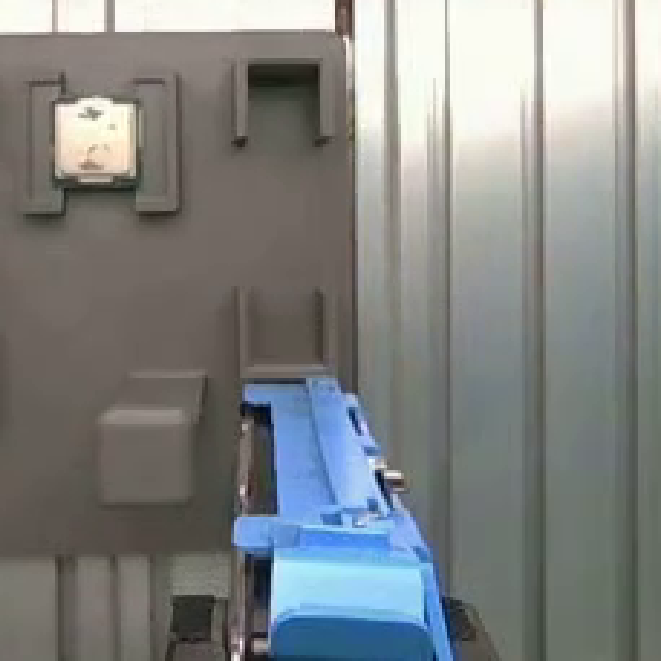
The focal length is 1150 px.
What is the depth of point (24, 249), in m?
0.470
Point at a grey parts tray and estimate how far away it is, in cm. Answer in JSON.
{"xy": [102, 220], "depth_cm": 47.0}
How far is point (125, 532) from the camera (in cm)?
47.4
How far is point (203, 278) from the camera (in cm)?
47.2
